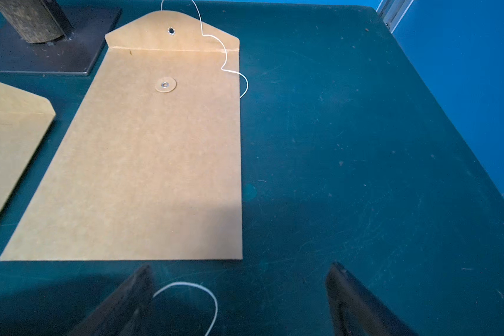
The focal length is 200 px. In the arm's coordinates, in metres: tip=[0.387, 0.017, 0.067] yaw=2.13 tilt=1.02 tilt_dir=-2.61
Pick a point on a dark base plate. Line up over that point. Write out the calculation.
Dark base plate: at (39, 51)
Going straight down, the gripper lands at: (234, 283)
Gap right in the picture ≈ -0.249 m
Gap up in the picture ≈ 0.234 m
Picture right, in the arm's axes = (cos(yaw), sin(yaw)) = (cos(2.13), sin(2.13)) = (-0.531, 0.848)
Picture up, in the arm's axes = (-sin(yaw), cos(yaw)) = (-0.848, -0.531)
Move = gap right * picture right + gap up * picture up = -0.249 * (-0.531, 0.848) + 0.234 * (-0.848, -0.531) = (-0.066, -0.335) m
New position = tip + move = (0.387, 0.017) + (-0.066, -0.335) = (0.321, -0.318) m
Length of the move = sqrt((-0.066)^2 + (-0.335)^2) = 0.341 m
Lined up already (within 0.02 m)? 0.341 >= 0.02, so no
